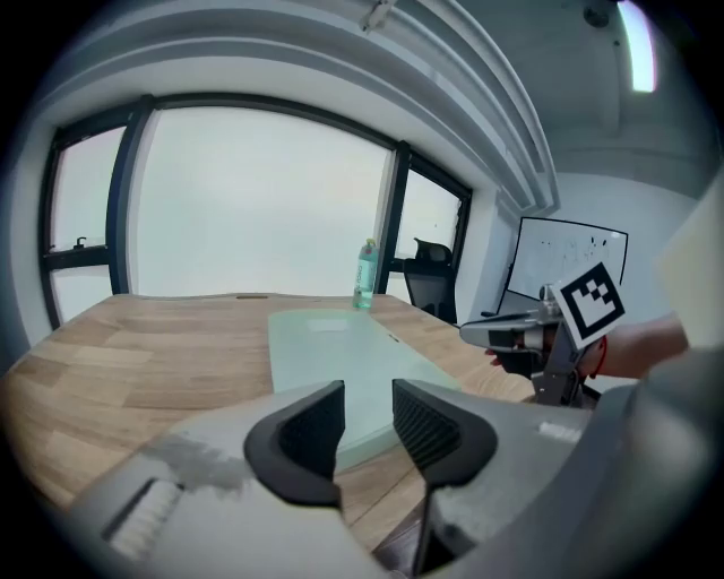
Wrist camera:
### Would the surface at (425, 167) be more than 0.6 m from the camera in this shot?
yes

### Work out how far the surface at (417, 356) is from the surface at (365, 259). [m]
0.420 m

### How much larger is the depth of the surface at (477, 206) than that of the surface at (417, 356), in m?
1.033 m

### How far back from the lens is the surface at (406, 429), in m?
0.086 m

